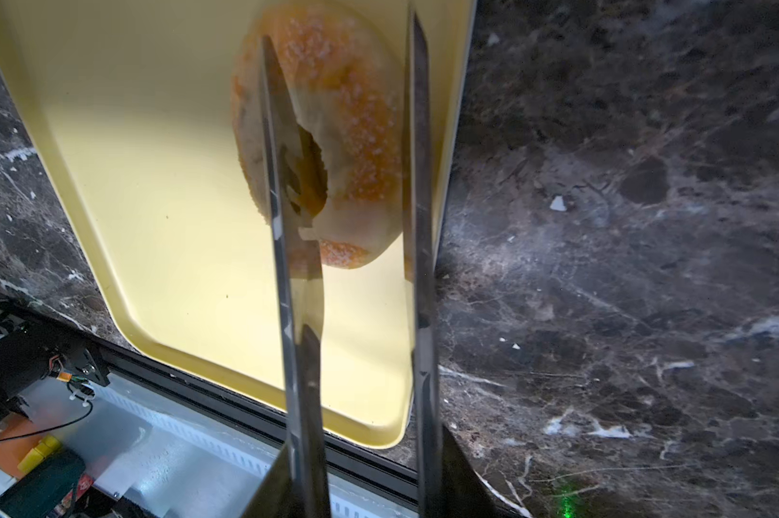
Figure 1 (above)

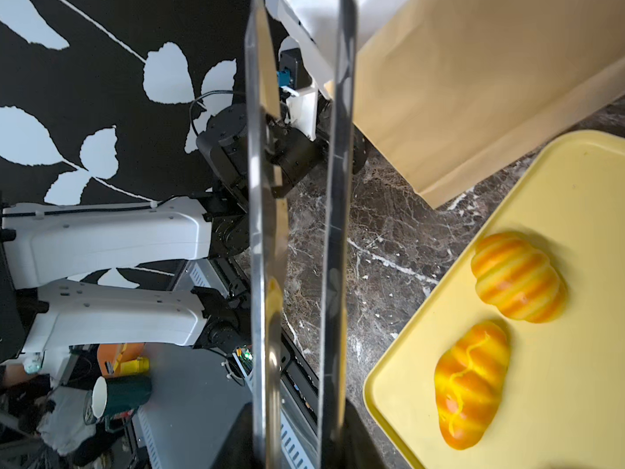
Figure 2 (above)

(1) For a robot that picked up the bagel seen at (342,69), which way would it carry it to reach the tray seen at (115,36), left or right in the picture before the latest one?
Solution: left
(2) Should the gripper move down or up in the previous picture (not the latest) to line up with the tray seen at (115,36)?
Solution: up
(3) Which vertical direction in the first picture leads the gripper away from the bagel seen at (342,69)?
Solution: down
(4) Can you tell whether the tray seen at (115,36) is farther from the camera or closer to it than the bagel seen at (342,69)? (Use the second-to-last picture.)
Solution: farther
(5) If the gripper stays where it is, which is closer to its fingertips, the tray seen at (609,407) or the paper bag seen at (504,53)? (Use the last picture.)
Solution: the paper bag
